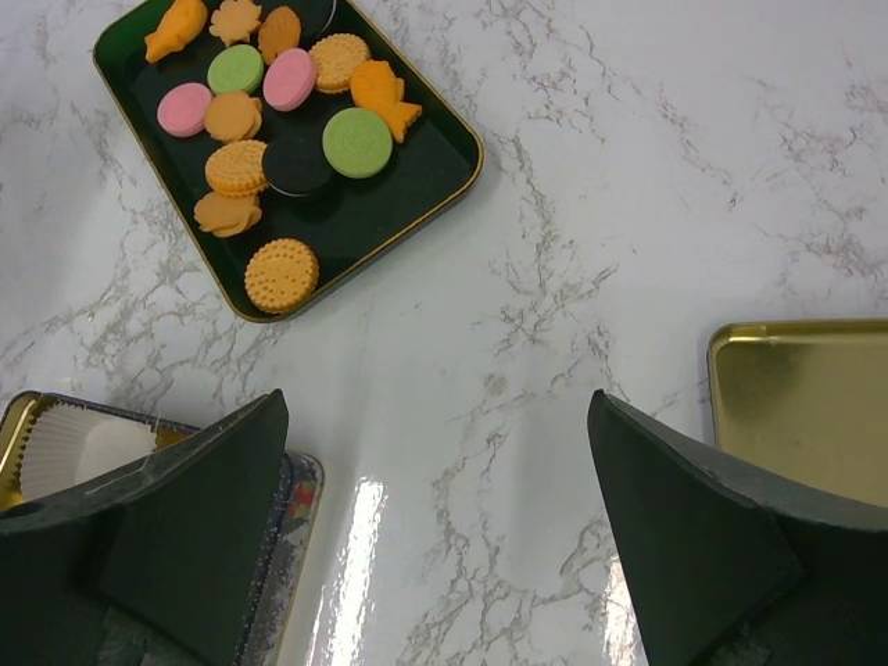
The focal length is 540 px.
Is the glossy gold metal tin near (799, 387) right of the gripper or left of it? Right.
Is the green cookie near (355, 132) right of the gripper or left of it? Left.
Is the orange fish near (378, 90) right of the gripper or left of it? Left.
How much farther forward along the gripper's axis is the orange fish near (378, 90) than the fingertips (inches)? 10.8 in.
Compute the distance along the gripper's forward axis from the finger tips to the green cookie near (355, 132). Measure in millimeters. 242 mm.
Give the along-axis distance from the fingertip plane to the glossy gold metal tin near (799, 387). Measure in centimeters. 7.3 cm.
